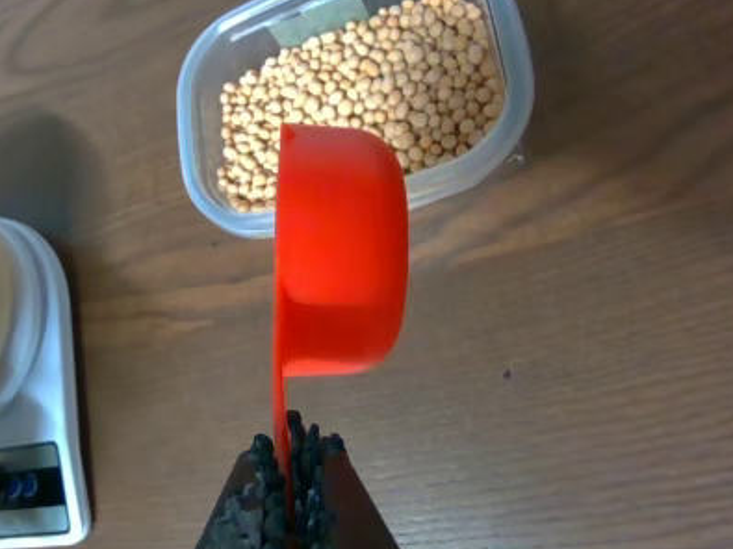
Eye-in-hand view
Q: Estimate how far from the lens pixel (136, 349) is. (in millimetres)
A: Pixel (136, 349) sits 358 millimetres from the camera.
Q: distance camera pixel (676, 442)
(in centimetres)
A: The estimated depth of pixel (676, 442) from the camera is 27.2 centimetres.
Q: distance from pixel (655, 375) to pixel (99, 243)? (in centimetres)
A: The real-world distance between pixel (655, 375) and pixel (99, 243) is approximately 32.3 centimetres.
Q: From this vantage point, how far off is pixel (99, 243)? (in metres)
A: From the lens, pixel (99, 243) is about 0.380 metres away.
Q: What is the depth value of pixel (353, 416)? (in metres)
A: From where the picture was taken, pixel (353, 416) is about 0.313 metres away.
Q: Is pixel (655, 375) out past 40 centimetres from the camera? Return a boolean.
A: False
